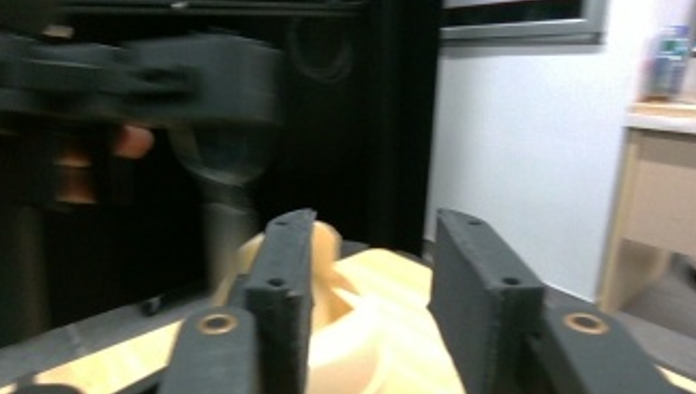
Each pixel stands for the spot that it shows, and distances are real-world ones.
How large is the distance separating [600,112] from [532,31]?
0.335 m

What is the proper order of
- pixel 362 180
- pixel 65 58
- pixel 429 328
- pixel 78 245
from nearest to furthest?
pixel 65 58 → pixel 429 328 → pixel 78 245 → pixel 362 180

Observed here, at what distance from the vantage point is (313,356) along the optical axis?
0.257 meters

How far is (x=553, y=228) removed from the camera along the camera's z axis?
5.310 feet

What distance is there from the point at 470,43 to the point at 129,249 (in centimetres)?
138.7

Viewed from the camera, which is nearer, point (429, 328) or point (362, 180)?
point (429, 328)

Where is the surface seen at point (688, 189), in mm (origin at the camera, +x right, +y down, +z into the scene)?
(939, -20, 1303)

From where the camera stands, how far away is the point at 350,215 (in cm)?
190.4

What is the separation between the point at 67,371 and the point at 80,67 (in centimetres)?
49.0

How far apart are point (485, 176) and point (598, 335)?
5.905 ft

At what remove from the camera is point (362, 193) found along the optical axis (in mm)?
1906

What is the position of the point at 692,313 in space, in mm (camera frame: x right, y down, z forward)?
(1176, 400, 1592)

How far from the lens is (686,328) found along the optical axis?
1.515 m

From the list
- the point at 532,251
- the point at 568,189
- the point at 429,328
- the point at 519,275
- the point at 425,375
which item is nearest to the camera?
the point at 519,275

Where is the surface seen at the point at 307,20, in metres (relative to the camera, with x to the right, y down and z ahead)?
(-0.138, -0.594, 1.590)

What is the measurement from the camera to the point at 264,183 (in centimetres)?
166.4

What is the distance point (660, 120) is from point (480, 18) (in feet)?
2.181

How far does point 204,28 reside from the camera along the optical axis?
136.0 centimetres

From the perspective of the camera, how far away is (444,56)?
5.953 ft

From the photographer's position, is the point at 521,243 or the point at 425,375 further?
the point at 521,243

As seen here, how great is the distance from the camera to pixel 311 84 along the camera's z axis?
1.664 meters

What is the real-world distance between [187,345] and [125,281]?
1.672 m

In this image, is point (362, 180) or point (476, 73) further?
point (362, 180)
